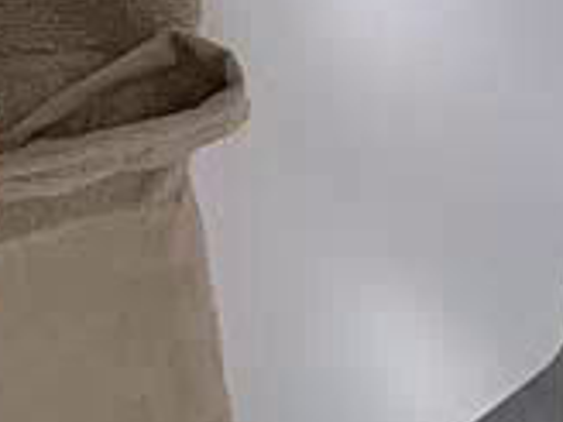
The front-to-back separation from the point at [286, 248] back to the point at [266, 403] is 3 inches.
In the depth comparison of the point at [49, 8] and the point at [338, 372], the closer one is the point at [49, 8].
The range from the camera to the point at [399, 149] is 17 inches.
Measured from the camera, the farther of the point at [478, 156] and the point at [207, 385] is the point at [478, 156].
